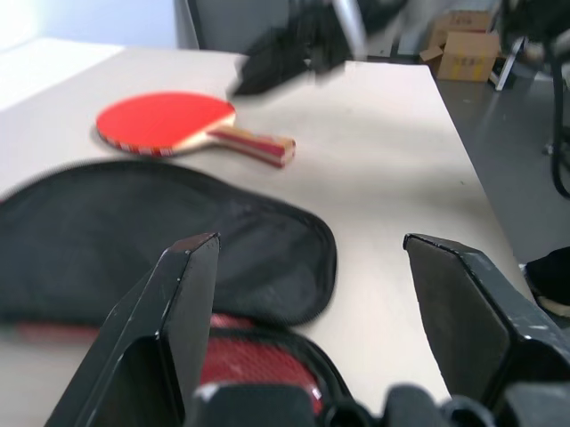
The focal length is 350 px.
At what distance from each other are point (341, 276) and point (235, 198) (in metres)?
0.118

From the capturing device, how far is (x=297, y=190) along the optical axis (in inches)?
13.63

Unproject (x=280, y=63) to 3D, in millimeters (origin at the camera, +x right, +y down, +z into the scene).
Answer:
(-3, -122, 282)

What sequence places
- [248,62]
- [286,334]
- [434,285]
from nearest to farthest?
[434,285] → [286,334] → [248,62]

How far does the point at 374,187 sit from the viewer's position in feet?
1.160

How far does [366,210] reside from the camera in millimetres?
326

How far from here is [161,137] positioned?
0.401m

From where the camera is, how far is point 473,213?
32.9 centimetres

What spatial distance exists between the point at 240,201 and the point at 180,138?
0.138 metres

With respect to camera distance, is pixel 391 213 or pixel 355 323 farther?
pixel 391 213

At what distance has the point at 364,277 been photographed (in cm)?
26.6

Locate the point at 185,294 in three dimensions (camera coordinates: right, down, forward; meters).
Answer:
(-0.020, 0.016, 0.069)

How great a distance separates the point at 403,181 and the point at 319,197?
0.096 metres

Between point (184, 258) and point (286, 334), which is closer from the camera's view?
point (184, 258)

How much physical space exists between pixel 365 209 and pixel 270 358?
0.594 feet

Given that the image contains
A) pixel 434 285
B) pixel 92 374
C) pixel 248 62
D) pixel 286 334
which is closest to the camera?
pixel 92 374

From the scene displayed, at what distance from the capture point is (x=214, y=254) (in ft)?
0.319

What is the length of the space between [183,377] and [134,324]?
0.014m

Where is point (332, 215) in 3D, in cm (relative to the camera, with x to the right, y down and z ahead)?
(4.3, 0.1, 31.9)

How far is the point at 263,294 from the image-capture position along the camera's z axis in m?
0.233

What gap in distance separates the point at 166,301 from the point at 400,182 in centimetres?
33.3

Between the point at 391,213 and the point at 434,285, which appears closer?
the point at 434,285

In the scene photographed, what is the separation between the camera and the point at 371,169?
1.247ft
